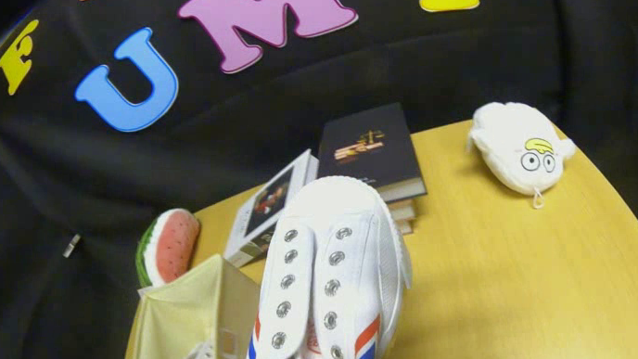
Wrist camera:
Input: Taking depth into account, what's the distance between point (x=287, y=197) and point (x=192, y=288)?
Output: Measured point to point, point (x=287, y=197) and point (x=192, y=288) are 23.0 centimeters apart.
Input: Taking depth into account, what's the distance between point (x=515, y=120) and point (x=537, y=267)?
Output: Measured point to point, point (x=515, y=120) and point (x=537, y=267) are 26.6 centimeters apart.
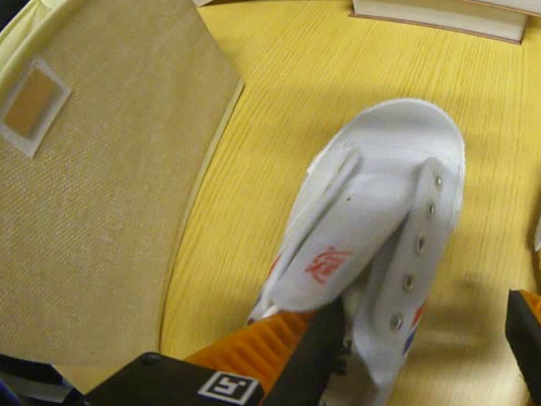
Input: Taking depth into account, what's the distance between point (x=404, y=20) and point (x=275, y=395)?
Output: Measured point to point, point (x=404, y=20) and point (x=275, y=395) are 33.0 centimeters apart.
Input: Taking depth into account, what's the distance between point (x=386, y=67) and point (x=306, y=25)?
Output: Measured point to point, point (x=386, y=67) and point (x=306, y=25) are 11.2 centimeters apart.
